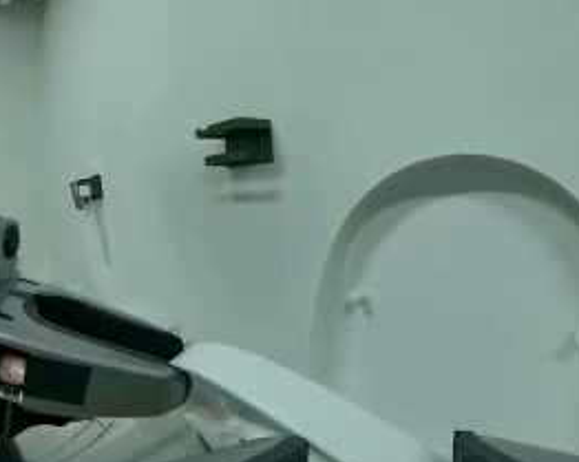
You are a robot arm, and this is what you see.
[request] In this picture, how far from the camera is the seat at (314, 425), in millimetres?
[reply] Approx. 107 mm.
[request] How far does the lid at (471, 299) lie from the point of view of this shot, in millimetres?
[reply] Approx. 295 mm.
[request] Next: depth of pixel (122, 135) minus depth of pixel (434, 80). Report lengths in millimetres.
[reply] Approx. 771 mm.
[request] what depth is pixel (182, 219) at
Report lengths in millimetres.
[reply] Approx. 1079 mm.
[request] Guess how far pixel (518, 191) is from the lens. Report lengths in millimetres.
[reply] Approx. 262 mm.
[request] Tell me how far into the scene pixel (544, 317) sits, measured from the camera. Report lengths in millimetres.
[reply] Approx. 239 mm.
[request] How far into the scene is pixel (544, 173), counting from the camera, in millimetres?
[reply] Approx. 221 mm.
